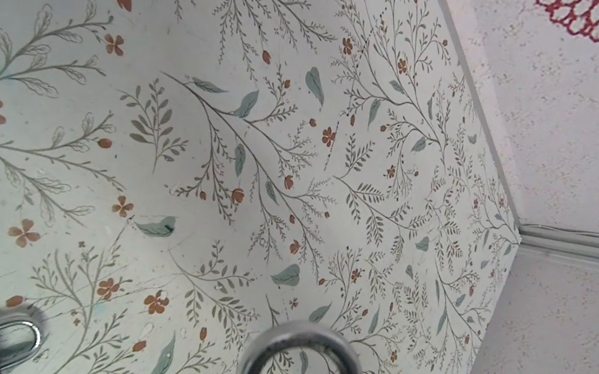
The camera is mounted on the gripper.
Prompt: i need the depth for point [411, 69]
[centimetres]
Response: about 47.0 centimetres

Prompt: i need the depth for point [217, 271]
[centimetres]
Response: about 32.0 centimetres

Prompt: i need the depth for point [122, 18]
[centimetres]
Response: about 26.0 centimetres

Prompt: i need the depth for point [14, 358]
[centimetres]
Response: about 23.4 centimetres

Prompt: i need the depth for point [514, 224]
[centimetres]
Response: about 73.0 centimetres

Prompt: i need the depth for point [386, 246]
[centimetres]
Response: about 47.0 centimetres

